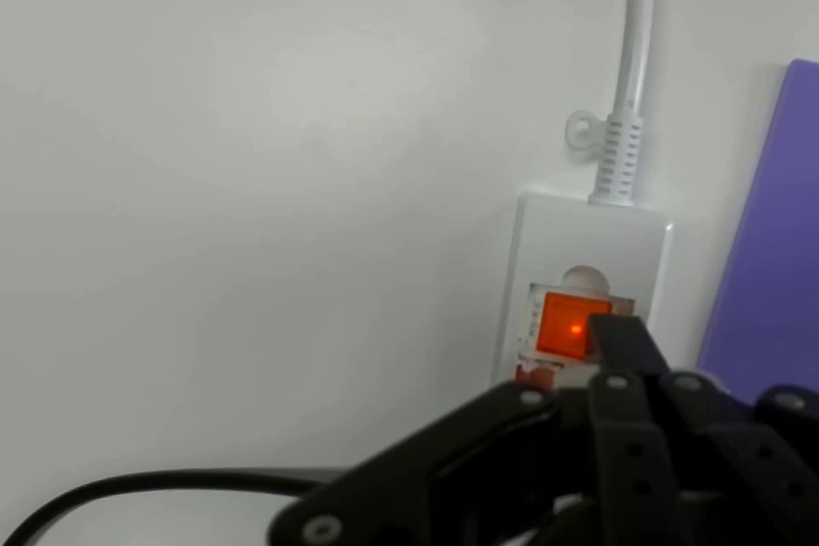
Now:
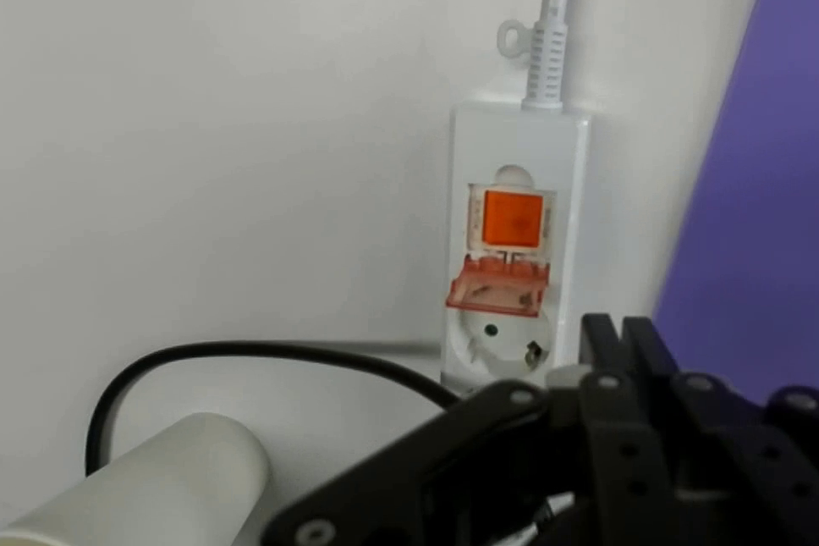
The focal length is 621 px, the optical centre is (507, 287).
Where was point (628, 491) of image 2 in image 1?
on the gripper
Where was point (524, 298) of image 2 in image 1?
hidden
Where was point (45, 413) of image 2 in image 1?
out of view
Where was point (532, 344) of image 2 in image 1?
hidden
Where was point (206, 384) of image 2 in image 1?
[140, 525]
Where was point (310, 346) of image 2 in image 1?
[276, 474]
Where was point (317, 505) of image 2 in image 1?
on the gripper
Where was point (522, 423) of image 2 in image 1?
on the gripper
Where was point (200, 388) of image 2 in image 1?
[130, 530]
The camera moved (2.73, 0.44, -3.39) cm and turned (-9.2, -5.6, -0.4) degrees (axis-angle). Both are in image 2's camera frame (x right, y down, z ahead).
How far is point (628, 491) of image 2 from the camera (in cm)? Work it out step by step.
In image 1: it moves with the camera, so can't triangulate
Depth by eye: about 8.8 cm
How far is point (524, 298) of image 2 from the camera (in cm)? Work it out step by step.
In image 1: hidden, so can't triangulate
Depth by eye: about 23.0 cm
